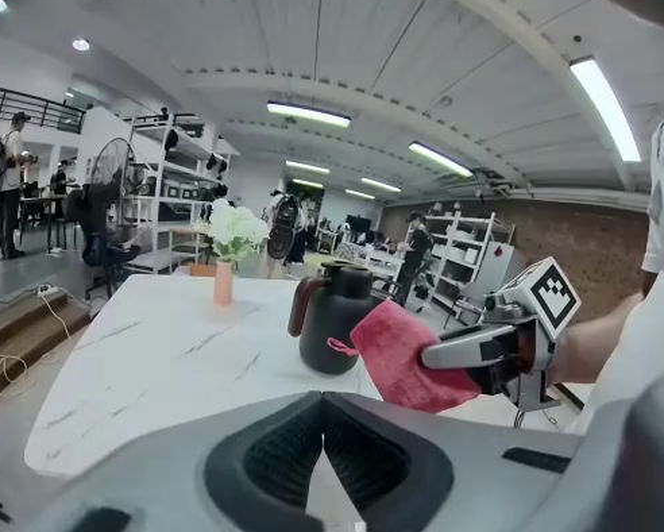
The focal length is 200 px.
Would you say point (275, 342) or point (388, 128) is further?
point (388, 128)

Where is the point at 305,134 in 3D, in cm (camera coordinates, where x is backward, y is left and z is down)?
(-417.4, 54.7, -293.3)

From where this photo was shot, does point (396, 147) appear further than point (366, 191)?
No

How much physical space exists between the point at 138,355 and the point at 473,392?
1.742ft

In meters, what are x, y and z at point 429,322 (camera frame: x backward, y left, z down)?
(-3.165, -1.651, 0.907)

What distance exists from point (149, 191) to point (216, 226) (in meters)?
2.466

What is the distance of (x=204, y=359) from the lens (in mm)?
327

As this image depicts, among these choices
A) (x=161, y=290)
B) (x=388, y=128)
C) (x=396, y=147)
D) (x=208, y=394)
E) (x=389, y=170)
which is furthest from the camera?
(x=389, y=170)

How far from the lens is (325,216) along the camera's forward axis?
5761 millimetres

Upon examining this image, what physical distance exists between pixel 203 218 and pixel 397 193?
16.409ft

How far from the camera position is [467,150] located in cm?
273.2

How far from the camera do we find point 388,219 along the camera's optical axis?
228.91 inches

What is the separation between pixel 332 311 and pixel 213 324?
319 mm

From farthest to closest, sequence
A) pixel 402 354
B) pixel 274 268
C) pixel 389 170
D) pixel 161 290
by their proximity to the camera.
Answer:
pixel 389 170 → pixel 274 268 → pixel 161 290 → pixel 402 354

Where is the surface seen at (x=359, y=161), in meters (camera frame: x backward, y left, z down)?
(-5.205, -0.743, -2.789)

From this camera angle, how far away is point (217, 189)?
3410 millimetres

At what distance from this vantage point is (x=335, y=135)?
404.9 centimetres

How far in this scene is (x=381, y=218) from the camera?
5694 mm

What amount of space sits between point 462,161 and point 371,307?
4424 mm

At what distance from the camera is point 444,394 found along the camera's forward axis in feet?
0.557

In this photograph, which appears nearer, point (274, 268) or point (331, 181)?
point (274, 268)

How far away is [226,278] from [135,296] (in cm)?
29.3

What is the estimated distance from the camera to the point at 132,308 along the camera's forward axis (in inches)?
15.62
